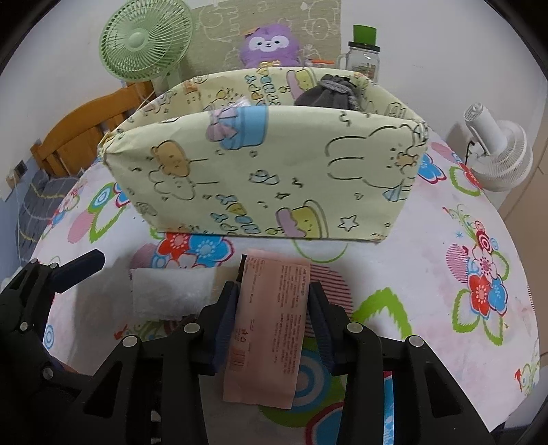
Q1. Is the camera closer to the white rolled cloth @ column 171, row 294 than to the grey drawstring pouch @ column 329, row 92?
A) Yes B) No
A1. A) Yes

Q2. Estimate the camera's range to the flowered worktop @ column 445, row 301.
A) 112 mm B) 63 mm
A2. A) 112 mm

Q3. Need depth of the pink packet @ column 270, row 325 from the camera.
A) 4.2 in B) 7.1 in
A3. A) 4.2 in

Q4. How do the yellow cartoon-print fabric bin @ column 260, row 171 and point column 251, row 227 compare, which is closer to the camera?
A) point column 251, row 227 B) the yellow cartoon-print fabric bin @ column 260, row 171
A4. B) the yellow cartoon-print fabric bin @ column 260, row 171

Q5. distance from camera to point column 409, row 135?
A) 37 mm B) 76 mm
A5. B) 76 mm

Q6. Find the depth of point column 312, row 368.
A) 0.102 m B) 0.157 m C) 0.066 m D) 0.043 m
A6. A) 0.102 m

